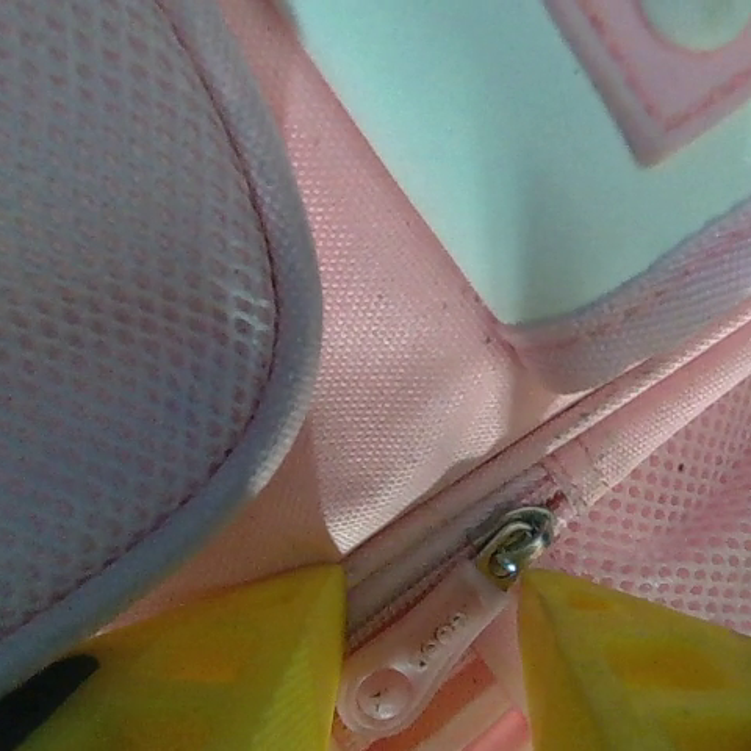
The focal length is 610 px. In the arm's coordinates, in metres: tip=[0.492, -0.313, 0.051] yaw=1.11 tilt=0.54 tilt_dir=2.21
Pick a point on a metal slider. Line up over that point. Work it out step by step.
Metal slider: at (513, 545)
Spot straight below the gripper: (430, 598)
Offset right in the image ≈ 0.013 m
Offset up in the image ≈ 0.008 m
Image right, in the arm's axes = (cos(yaw), sin(yaw)) = (cos(1.11), sin(1.11)) = (0.445, 0.896)
Image up, in the arm's axes = (-sin(yaw), cos(yaw)) = (-0.896, 0.445)
Move = offset right × image right + offset up × image up = 0.013 × (0.445, 0.896) + 0.008 × (-0.896, 0.445) = (-0.001, 0.015) m
New position = tip + move = (0.492, -0.313) + (-0.001, 0.015) = (0.491, -0.298) m
Distance to move = √((-0.001)² + 0.015²) = 0.015 m
Lined up to begin with (within 0.02 m)? 0.015 < 0.02, so yes
